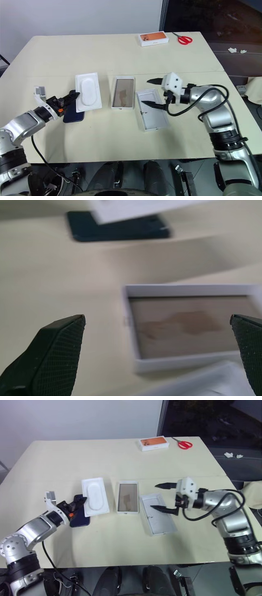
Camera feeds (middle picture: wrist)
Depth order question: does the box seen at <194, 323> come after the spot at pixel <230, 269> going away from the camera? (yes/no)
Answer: No.
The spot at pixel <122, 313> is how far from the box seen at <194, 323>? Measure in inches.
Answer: 3.0 in.
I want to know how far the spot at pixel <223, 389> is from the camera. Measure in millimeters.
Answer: 175 mm.
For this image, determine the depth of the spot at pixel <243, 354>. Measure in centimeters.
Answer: 8.8 cm.
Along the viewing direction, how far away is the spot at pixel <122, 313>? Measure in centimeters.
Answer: 22.3 cm.
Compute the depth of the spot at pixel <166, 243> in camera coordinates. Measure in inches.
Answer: 13.2 in.
